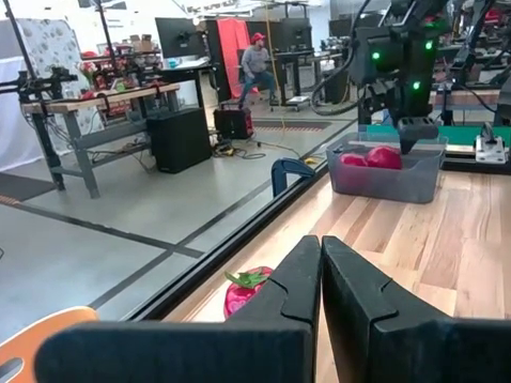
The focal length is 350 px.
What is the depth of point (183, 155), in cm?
380.7
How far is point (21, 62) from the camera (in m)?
4.135
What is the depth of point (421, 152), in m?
0.665
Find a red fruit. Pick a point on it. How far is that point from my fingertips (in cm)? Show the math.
Where the fingertips would meet: pixel (323, 254), depth ≈ 11.0 cm
Red fruit: pixel (382, 157), depth ≈ 61.0 cm
Ahead = object depth - fingertip depth = 61.0 - 11.0 = 50.0 cm
Right of the fingertips ≈ 15.1 cm
Down from the fingertips ≈ -8.1 cm
Distance = sqrt(ahead^2 + right^2 + down^2) = sqrt(50.0^2 + 15.1^2 + (-8.1)^2) = 52.9 cm
